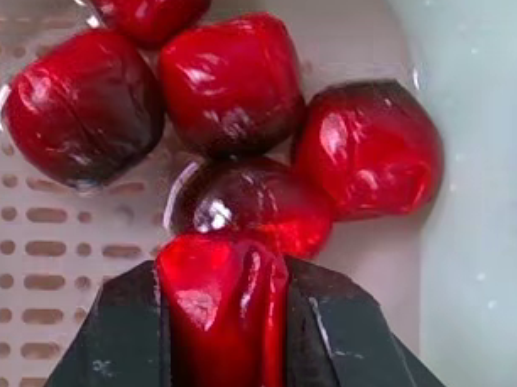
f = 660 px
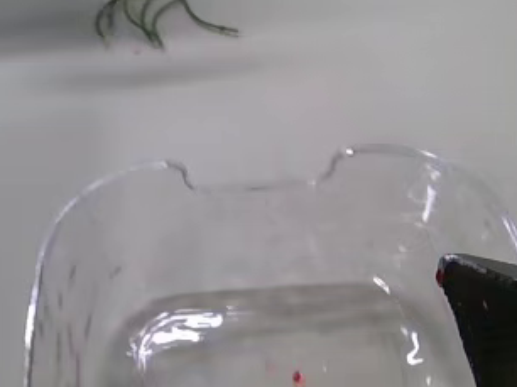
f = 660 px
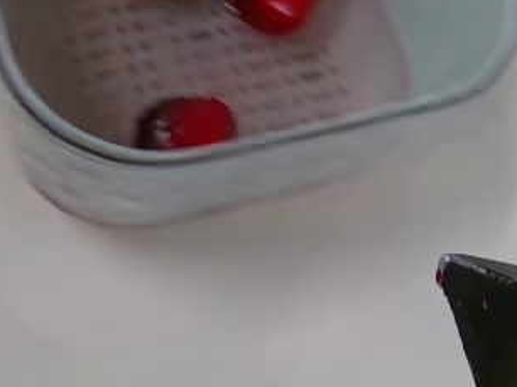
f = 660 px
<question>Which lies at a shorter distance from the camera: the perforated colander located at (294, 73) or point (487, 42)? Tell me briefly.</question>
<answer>Point (487, 42).</answer>
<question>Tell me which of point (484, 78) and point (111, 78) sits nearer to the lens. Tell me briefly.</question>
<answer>Point (484, 78) is nearer the lens.</answer>
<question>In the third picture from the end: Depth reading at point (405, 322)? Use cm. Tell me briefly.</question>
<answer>I'd say 14.6 centimeters.</answer>
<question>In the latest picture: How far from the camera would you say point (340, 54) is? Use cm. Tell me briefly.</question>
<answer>About 23.6 centimeters.</answer>
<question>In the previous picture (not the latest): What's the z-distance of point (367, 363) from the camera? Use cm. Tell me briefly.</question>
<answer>26.9 centimeters or so.</answer>
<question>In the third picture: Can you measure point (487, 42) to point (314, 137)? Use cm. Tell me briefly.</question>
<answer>Best guess: 6.6 centimeters.</answer>
